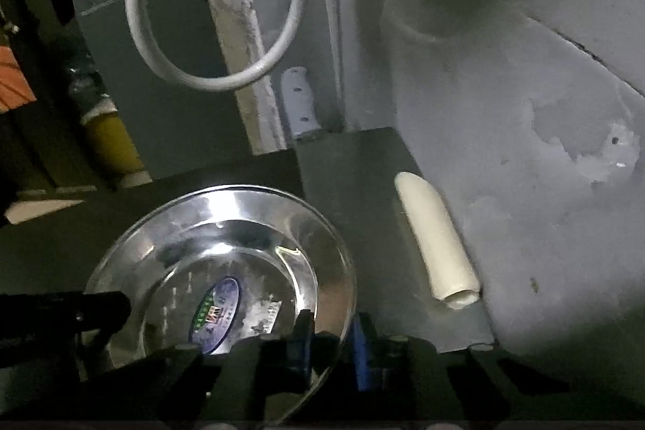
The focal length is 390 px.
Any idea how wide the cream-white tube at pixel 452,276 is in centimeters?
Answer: 2.1
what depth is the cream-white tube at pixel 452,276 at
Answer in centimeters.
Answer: 17.9
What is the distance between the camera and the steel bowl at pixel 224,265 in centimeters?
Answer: 20.5
